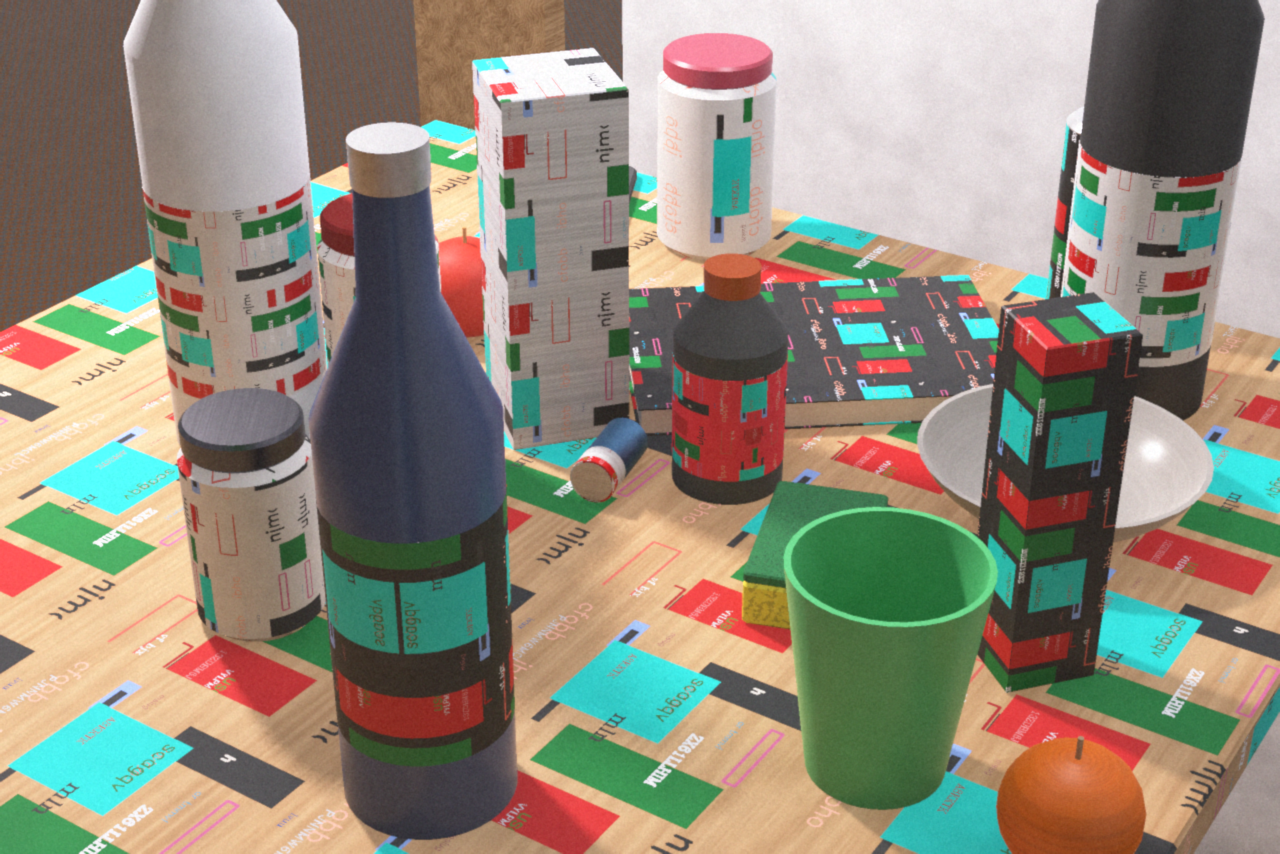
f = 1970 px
[request] how far away is the cup at 881,670 from the camera in this shot
Roughly is fine.
[reply] 800 millimetres
[request] how far away is the jar at 250,514 from the camera in this shot
Roughly is fine.
[reply] 912 millimetres
[request] how far away is the battery at 609,460 from the camera in this shot
Roughly is fine.
[reply] 1056 millimetres
